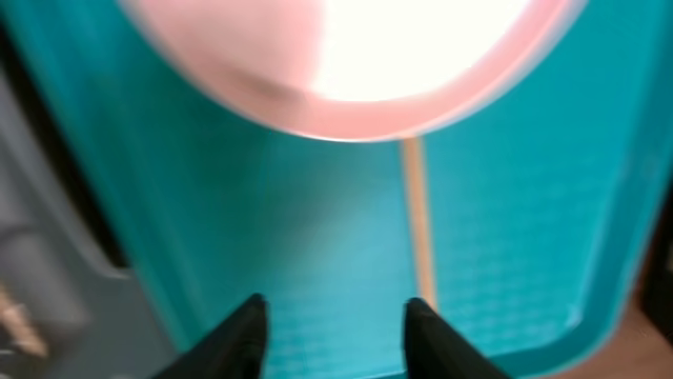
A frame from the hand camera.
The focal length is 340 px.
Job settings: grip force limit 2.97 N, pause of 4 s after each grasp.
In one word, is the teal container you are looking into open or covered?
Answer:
Open
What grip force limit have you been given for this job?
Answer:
2.97 N
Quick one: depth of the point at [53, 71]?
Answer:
Close to 5.6 inches.
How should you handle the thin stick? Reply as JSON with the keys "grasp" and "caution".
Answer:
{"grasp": "close the fingers across its narrow width, on the exposed part", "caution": "use light force and avoid bumping the round dish at its far end"}
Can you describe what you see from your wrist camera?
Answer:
I'm looking down into a teal tray with a thin, light brown stick lying in it and a round pink and white dish at the top of the view. The dark tips of my gripper show at the bottom edge. There is a blurry grey object outside the tray on the left.
